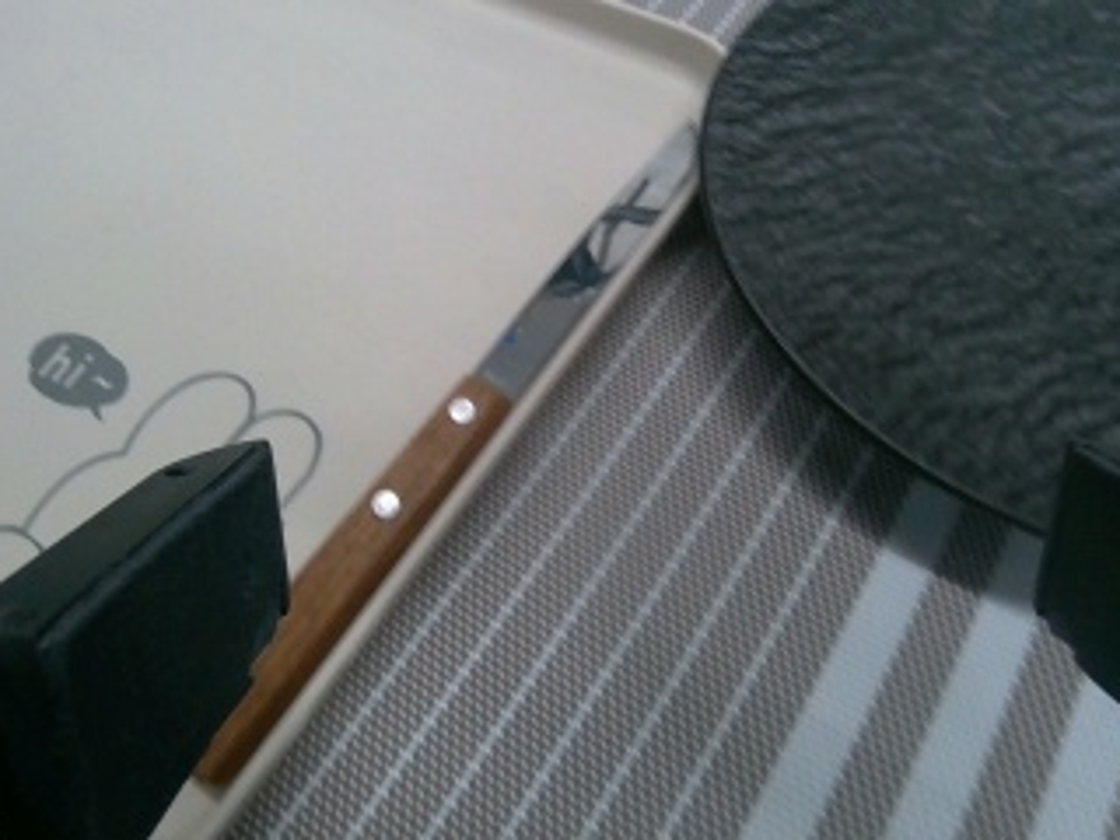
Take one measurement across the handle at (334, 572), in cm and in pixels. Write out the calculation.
Actual span: about 1.4 cm
Opposite edges: (312, 556), (365, 596)
Span in the image = sqrt((365 - 312)^2 + (596 - 556)^2) = 66 px
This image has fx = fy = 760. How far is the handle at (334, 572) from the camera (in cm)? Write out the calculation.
Distance = focal length * actual span / span in the image = 760 * 1.4 / 66 = 16.1 cm
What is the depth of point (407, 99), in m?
0.239
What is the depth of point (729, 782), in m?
0.149
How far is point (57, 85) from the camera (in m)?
0.252
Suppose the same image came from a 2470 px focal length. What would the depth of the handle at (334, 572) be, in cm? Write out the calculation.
Distance = focal length * actual span / span in the image = 2470 * 1.4 / 66 = 52.4 cm
